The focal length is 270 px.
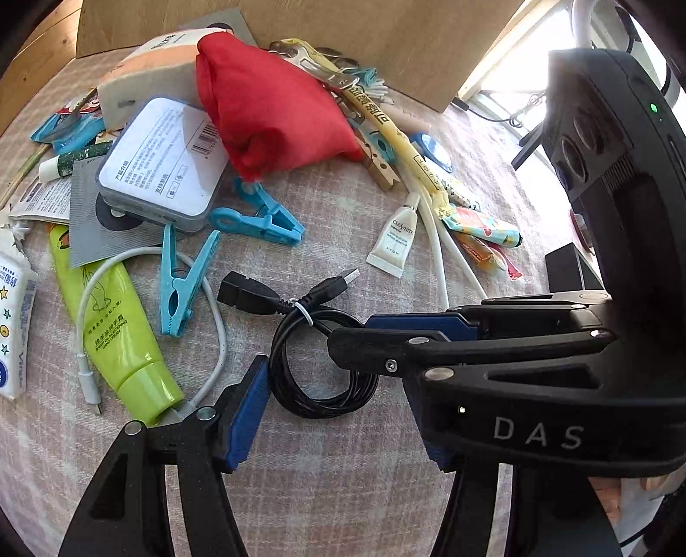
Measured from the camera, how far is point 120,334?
0.273 ft

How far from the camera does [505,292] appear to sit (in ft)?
0.70

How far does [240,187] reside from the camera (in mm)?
136

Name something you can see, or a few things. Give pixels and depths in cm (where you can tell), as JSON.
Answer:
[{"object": "red cloth bag", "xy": [269, 108], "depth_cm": 8.6}, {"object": "grey tin", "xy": [161, 165], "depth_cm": 10.1}, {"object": "coiled black USB cable", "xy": [320, 364]}, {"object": "cardboard wall", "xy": [343, 21]}, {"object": "green tube", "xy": [123, 337], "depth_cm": 8.3}]

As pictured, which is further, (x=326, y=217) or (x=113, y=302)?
(x=326, y=217)

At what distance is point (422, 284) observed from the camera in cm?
17.6

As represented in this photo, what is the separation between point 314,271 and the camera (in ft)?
0.49

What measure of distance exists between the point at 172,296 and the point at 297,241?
0.237 feet

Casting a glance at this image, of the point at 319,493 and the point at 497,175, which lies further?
the point at 497,175

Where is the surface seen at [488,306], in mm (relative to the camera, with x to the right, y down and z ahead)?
(70, 13, 114)

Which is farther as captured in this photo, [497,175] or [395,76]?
[497,175]

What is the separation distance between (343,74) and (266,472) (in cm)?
26.0

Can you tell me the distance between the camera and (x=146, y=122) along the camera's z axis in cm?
9.6

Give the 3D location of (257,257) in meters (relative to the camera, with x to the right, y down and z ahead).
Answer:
(-0.046, -0.012, 0.140)

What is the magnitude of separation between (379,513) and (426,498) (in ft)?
0.12

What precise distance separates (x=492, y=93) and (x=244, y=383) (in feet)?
1.80

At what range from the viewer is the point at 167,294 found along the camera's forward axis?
10.1cm

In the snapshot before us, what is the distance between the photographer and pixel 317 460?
0.12m
